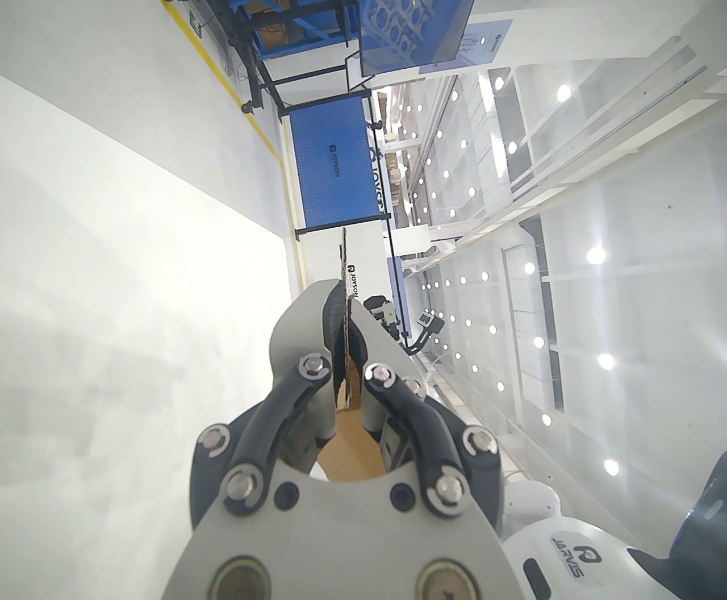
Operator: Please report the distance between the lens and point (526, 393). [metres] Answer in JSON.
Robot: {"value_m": 5.39}
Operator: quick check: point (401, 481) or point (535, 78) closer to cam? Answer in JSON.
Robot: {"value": "point (401, 481)"}
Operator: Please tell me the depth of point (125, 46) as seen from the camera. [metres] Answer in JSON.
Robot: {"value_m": 1.02}
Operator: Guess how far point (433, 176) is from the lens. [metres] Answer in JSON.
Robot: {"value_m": 6.13}
